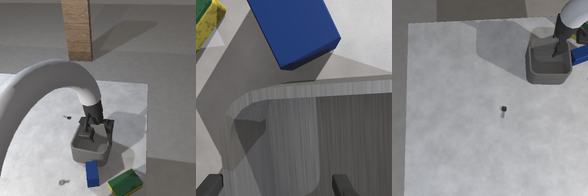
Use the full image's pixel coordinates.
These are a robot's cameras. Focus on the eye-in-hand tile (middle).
The block at [296, 30], left or right of the fingertips, and how much? Use a full sentence.
Centering the tool tip on the block at [296, 30] calls for a sideways translation of 1.1 cm to the right.
How far is the block at [296, 30] beyond where the jaws currently end, along the gripper axis? Use a full sentence.
The axial distance from the jaws to the block at [296, 30] is 1.8 cm.
